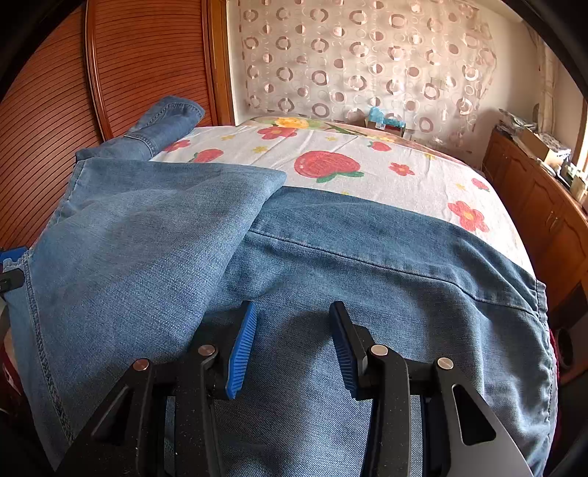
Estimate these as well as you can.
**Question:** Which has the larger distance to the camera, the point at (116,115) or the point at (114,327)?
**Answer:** The point at (116,115)

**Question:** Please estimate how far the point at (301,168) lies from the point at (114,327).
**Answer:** 26.9 cm

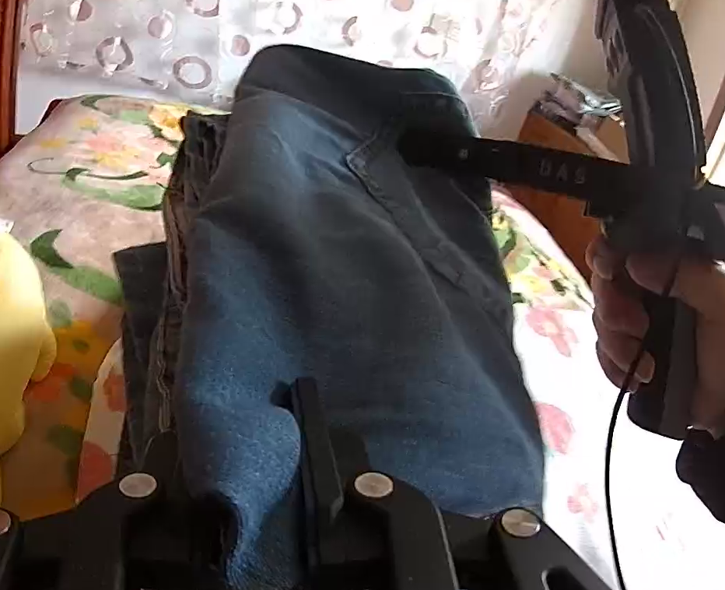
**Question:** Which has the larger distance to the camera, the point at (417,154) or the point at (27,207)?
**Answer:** The point at (27,207)

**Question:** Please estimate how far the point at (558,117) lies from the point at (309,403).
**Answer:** 221.5 cm

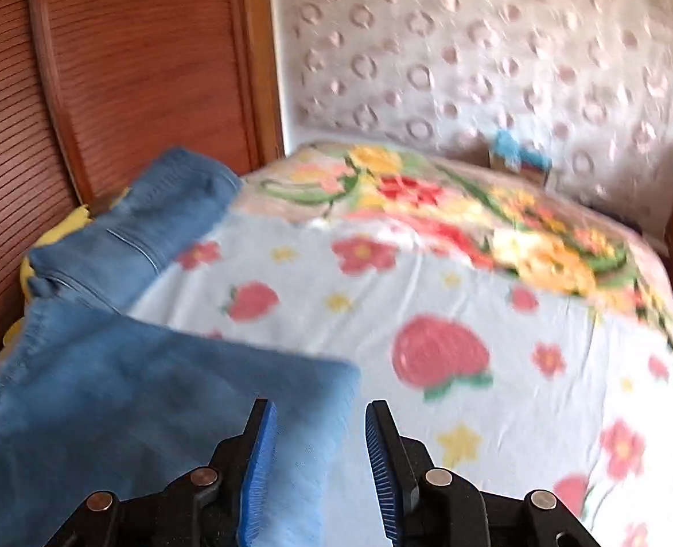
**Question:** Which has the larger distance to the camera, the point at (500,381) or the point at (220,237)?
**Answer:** The point at (220,237)

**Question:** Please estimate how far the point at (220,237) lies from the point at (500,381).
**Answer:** 37.8 cm

